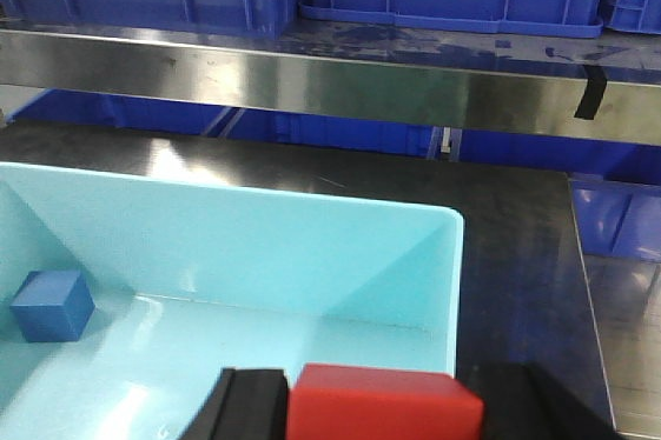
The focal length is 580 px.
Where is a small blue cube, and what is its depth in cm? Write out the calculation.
Position in the image: (51, 305)
Endpoints: (52, 271), (52, 341)
Apparent size = 341 - 271 = 70 px
Real size: about 4.8 cm
Distance from the camera = focal length * real size / apparent size = 580 * 4.8 / 70 = 39.8 cm
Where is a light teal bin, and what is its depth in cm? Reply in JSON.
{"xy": [451, 292], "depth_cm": 31.0}
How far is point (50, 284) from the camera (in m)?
0.393
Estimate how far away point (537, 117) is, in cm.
55.5
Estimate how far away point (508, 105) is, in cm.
55.3
